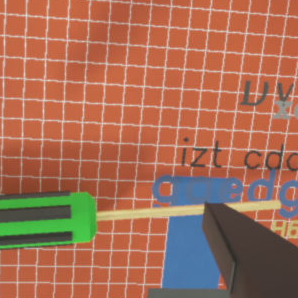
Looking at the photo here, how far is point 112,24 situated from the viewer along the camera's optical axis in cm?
15.4

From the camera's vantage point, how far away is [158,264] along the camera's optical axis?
0.184m

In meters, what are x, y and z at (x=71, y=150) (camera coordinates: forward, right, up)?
(0.162, -0.034, -0.001)

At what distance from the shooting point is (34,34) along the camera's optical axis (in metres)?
0.148

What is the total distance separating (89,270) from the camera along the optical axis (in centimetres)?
17.7

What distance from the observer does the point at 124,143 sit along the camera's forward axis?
16.7 cm

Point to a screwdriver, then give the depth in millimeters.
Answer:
(37, 220), 145 millimeters

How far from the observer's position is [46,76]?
0.153 metres

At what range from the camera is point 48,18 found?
0.148 m

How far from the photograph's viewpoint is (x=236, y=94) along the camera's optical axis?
0.567ft
